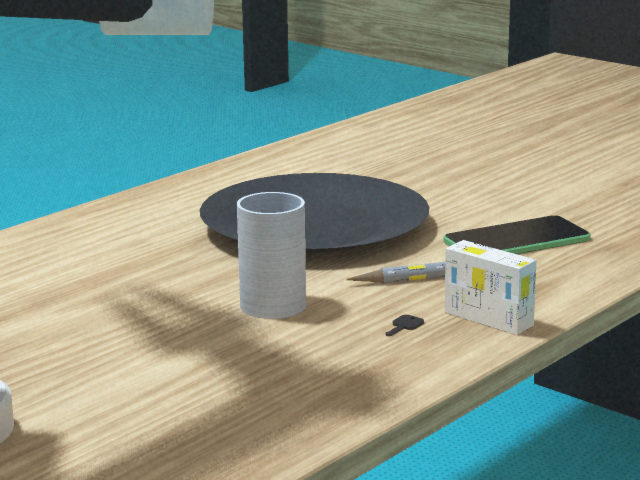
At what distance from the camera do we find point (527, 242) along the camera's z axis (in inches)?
62.83

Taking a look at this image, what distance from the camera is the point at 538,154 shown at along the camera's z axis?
192.5 centimetres

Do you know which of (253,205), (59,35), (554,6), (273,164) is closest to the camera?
(253,205)

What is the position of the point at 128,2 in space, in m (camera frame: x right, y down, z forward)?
(-0.153, -0.190, 1.173)

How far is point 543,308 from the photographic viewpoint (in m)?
1.446

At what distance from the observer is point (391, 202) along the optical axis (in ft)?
5.614

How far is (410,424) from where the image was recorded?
123.6cm

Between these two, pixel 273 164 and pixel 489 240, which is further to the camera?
pixel 273 164

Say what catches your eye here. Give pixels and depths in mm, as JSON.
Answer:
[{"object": "box", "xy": [490, 286], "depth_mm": 1391}, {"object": "phone", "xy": [524, 235], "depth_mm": 1617}]

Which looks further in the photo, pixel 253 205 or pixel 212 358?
pixel 253 205

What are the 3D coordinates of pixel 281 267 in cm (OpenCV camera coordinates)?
(-3.7, 2.6, 141.2)

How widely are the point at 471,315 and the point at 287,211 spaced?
0.670 ft

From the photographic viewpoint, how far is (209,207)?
66.00 inches

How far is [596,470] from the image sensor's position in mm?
2388

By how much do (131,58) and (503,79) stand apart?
3005 millimetres

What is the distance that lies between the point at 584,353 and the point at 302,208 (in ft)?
4.253

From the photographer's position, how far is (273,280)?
1415 mm

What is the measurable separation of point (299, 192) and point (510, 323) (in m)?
0.443
